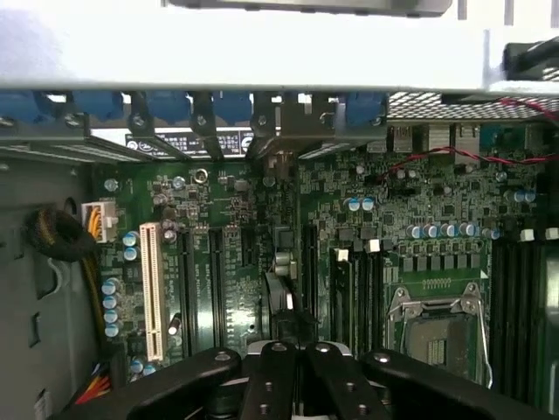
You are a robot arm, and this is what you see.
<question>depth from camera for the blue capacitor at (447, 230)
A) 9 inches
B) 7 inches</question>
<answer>A</answer>
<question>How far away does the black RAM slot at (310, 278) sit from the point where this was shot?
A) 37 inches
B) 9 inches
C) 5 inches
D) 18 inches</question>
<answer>B</answer>
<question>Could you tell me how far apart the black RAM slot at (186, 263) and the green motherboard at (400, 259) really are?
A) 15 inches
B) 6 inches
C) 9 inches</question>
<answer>B</answer>
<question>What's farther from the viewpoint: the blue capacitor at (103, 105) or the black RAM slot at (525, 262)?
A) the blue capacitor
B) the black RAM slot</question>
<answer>B</answer>
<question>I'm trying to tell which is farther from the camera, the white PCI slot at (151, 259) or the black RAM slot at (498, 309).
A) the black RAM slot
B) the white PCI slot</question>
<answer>A</answer>
